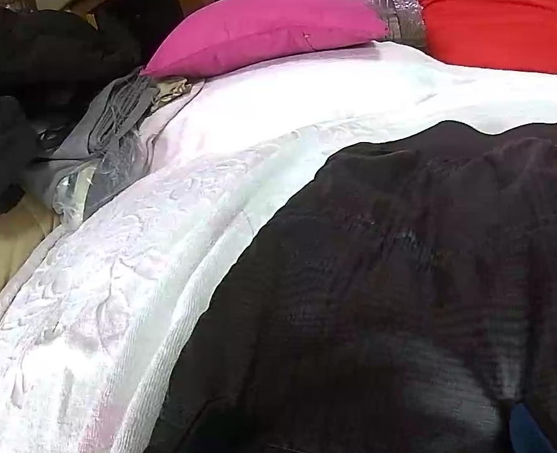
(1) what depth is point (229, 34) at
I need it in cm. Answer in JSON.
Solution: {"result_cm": 55.9}
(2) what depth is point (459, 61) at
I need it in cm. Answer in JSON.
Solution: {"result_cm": 64.8}
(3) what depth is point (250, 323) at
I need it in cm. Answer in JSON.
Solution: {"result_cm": 14.4}
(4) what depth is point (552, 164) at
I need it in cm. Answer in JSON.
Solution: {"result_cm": 16.2}
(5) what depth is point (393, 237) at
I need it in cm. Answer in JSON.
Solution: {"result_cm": 16.2}
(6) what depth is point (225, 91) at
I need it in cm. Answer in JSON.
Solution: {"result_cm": 60.6}
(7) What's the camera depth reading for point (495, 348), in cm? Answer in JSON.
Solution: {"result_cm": 9.8}
